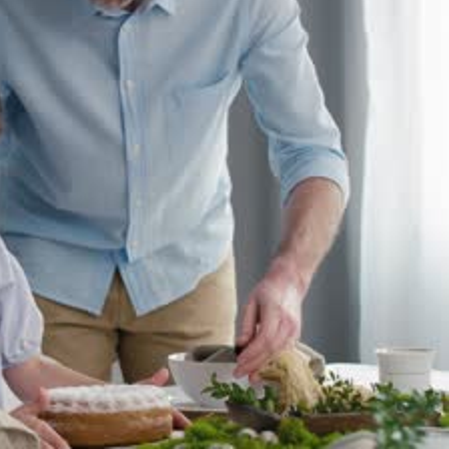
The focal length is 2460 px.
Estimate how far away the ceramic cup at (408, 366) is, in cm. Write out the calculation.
Edges: (378, 368), (432, 368)
Physical size: about 6.4 cm
Size in pixels = 432 - 378 = 54 px
Distance = focal length * physical size / size in pixels = 2460 * 6.4 / 54 = 291.6 cm
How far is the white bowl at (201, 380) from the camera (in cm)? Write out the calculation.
Edges: (168, 367), (250, 384)
Physical size: about 9.6 cm
Size in pixels = sqrt((250 - 168)^2 + (384 - 367)^2) = 84 px
Distance = focal length * physical size / size in pixels = 2460 * 9.6 / 84 = 281.1 cm
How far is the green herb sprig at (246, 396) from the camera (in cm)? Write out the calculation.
Edges: (203, 390), (277, 405)
Physical size: about 7.9 cm
Size in pixels = sqrt((277 - 203)^2 + (405 - 390)^2) = 76 px
Distance = focal length * physical size / size in pixels = 2460 * 7.9 / 76 = 255.7 cm
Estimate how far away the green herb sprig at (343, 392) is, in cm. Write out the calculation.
Edges: (314, 407), (370, 407)
Physical size: about 6.0 cm
Size in pixels = 370 - 314 = 56 px
Distance = focal length * physical size / size in pixels = 2460 * 6.0 / 56 = 263.6 cm
